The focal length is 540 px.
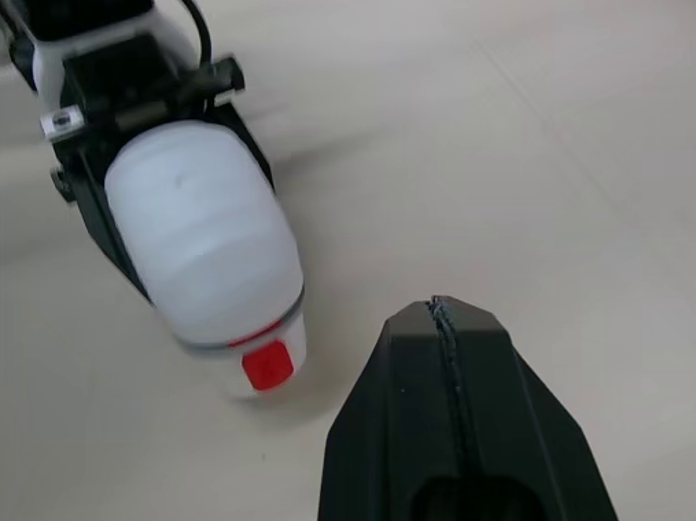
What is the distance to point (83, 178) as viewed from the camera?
19.8 centimetres

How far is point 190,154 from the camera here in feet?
0.529

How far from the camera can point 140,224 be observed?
155 mm

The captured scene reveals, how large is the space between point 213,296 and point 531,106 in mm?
238

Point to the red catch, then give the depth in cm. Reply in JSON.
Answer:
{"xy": [267, 368], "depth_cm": 17.4}

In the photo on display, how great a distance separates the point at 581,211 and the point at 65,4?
236 millimetres

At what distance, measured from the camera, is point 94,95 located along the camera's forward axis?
194 mm

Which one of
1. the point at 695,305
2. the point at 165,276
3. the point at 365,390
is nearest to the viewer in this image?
the point at 365,390

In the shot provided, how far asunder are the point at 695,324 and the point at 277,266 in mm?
189

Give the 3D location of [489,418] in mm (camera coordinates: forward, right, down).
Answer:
(62, 17, 19)

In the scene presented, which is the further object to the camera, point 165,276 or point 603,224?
point 603,224

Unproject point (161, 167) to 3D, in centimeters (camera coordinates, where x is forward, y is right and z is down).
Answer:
(15.9, -5.4, -2.7)

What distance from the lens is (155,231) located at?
0.152 meters

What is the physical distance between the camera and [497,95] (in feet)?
1.037

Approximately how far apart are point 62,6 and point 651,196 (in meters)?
0.273

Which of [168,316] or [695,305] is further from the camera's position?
[695,305]

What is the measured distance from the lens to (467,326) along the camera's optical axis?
7.5 centimetres

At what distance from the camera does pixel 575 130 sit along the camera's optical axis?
0.298 m
